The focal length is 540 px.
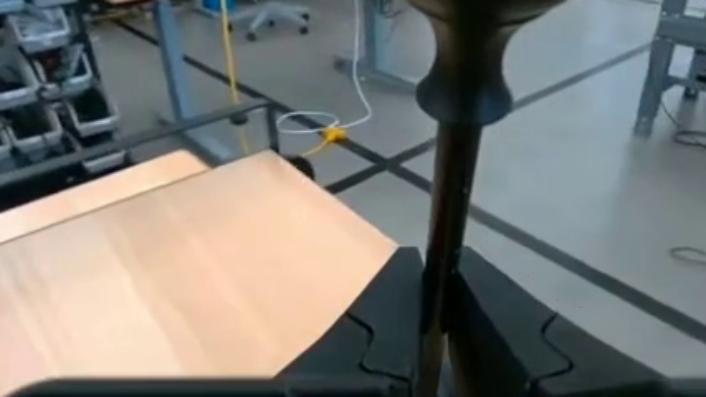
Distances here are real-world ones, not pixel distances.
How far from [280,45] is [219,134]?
130.1cm

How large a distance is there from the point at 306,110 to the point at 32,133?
1.254 metres

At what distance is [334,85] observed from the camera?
2977mm

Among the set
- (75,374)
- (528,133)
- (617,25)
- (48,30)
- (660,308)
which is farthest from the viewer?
(617,25)

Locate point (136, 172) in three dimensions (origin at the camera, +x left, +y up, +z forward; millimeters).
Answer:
(239, 29, 598)

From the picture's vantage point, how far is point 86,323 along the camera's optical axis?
222 millimetres

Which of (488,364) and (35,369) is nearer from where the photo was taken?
(488,364)

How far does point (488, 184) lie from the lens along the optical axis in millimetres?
2133

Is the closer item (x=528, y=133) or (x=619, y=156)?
(x=619, y=156)

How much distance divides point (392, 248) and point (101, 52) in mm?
3872

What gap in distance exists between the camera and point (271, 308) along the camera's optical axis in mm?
223

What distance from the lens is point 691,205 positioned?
1.932 m

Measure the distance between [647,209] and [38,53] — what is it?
220.3cm

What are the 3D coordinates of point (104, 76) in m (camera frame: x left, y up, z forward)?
(1.471, 0.725, 3.187)

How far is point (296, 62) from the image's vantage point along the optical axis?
330.3 centimetres

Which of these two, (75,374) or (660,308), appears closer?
(75,374)

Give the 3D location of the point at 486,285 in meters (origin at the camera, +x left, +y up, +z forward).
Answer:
(-0.021, -0.014, 0.084)

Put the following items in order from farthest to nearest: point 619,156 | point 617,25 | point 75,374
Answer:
point 617,25, point 619,156, point 75,374

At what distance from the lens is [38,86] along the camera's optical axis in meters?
1.788

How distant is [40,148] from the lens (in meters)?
1.871

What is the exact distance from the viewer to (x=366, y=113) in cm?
266.6

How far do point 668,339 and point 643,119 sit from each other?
128.8 cm

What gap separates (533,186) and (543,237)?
32.7 cm
